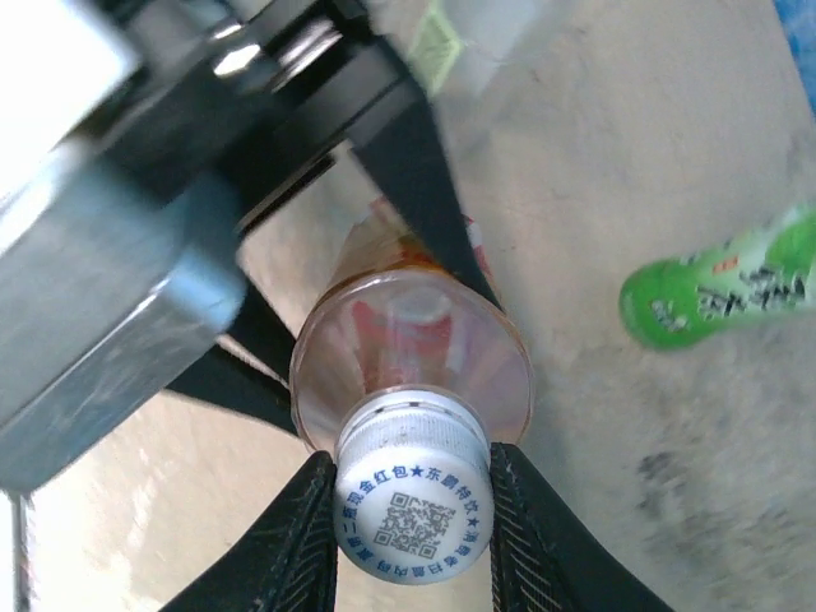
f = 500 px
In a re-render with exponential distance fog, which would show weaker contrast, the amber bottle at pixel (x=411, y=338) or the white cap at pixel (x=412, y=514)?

the amber bottle

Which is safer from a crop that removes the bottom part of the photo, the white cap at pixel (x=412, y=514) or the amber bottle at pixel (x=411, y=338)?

the amber bottle

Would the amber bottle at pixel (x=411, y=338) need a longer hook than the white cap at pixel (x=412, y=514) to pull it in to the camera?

yes

